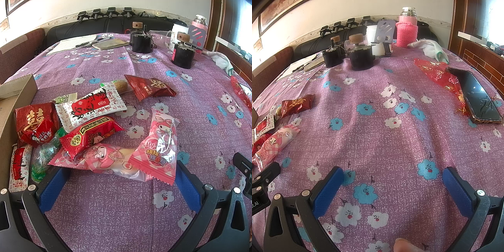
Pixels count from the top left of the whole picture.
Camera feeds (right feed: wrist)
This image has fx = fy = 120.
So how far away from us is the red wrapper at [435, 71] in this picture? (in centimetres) 19
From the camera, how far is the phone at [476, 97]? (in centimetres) 16
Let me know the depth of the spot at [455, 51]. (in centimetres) 100
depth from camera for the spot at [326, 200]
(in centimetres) 7
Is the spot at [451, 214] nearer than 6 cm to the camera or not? Nope.
